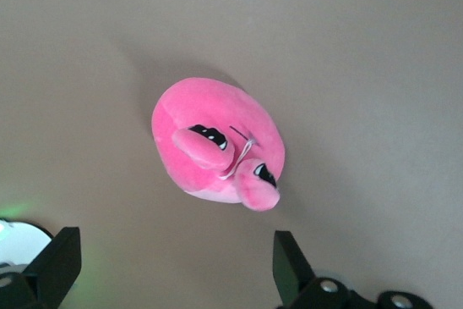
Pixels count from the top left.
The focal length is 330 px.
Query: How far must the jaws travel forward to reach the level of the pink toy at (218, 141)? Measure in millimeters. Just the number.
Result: 167
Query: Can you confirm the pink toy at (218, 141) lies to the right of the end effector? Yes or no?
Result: Yes
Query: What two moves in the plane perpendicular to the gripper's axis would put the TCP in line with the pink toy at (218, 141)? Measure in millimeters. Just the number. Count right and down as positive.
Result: 31, -32
